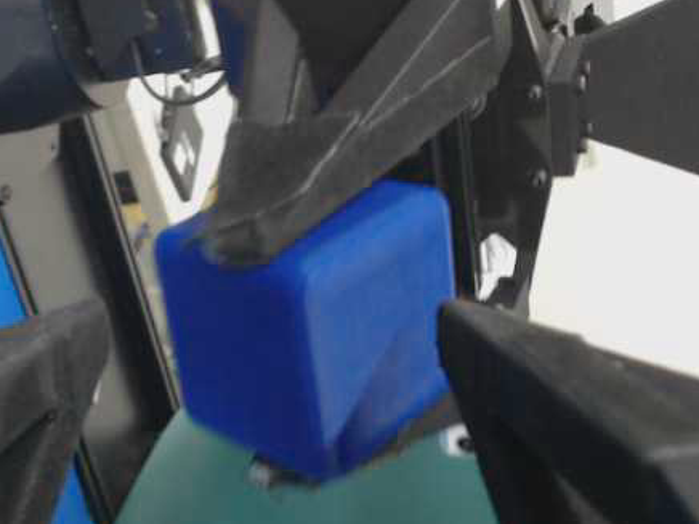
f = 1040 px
So how far away from us is the block located at (310, 322) in this picture?
A. 0.367m
B. 0.804m
C. 1.761m
D. 0.168m
D
What's the camera depth reading for point (451, 508)?
A. 0.734m
B. 1.059m
A
What is the true 3D distance from the block located at (310, 322) to point (387, 181)?
A. 0.441m
B. 0.042m
C. 0.092m
D. 0.202m
B
What's the camera's distance to point (271, 406)?
A. 0.178m
B. 0.028m
C. 0.052m
D. 0.096m
A
Find the depth of point (383, 473).
A. 0.782m
B. 2.910m
C. 5.612m
D. 1.509m
A
Along the camera's depth axis, how much farther is point (194, 156) than point (387, 181)?
A. 2.580m
B. 4.304m
C. 0.928m
D. 1.547m
C
How far is point (271, 406) located from point (194, 156)?
A. 0.971m
B. 2.045m
A
What's the distance to point (433, 481) from the camera position?
A. 1.117m
B. 0.766m
B
